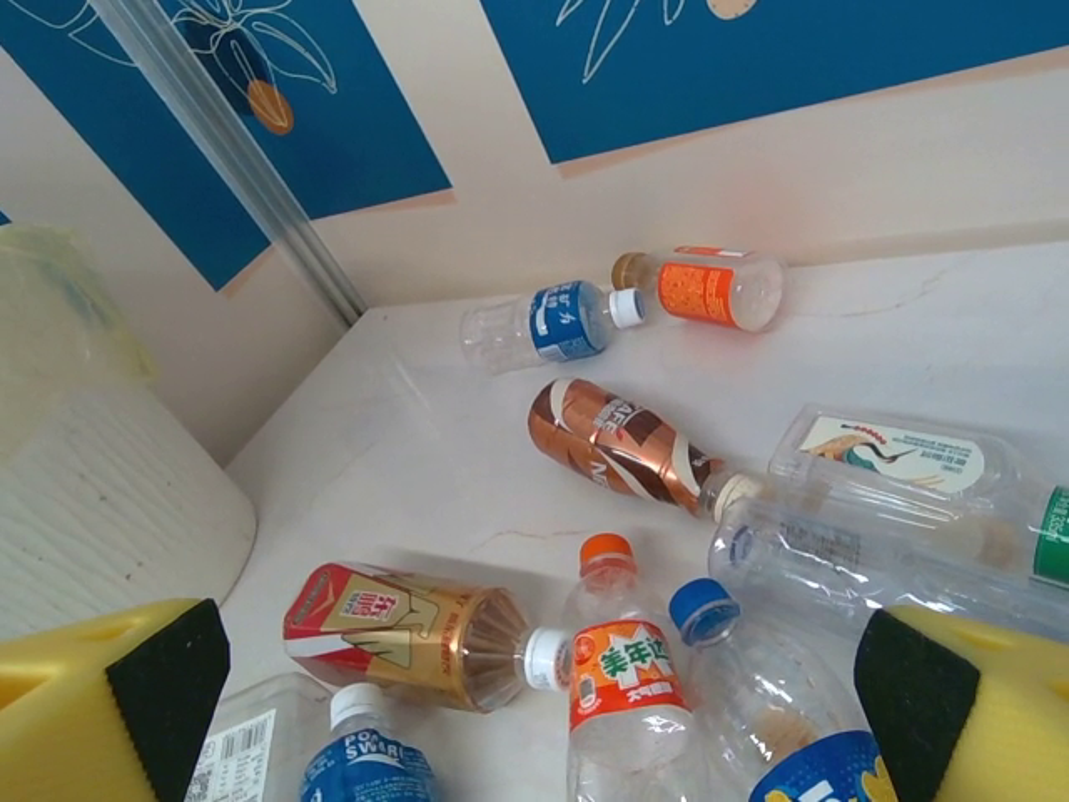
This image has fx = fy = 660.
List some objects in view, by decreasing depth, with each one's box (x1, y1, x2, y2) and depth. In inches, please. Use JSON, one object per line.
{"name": "large clear plastic bottle", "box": [459, 281, 645, 374], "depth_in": 21.0}
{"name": "large clear plastic bottle", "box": [611, 246, 785, 332], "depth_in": 18.5}
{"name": "clear plastic container", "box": [185, 673, 331, 802], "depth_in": 13.8}
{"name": "large clear plastic bottle", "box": [299, 683, 439, 802], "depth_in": 12.2}
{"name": "clear plastic container", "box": [708, 488, 1069, 643], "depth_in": 12.2}
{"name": "clear bottle blue cap", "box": [668, 578, 742, 645], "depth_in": 12.0}
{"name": "clear plastic container", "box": [770, 404, 1069, 585], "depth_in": 11.1}
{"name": "large clear plastic bottle", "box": [565, 533, 707, 802], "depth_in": 10.7}
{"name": "large clear plastic bottle", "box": [670, 578, 894, 802], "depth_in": 9.7}

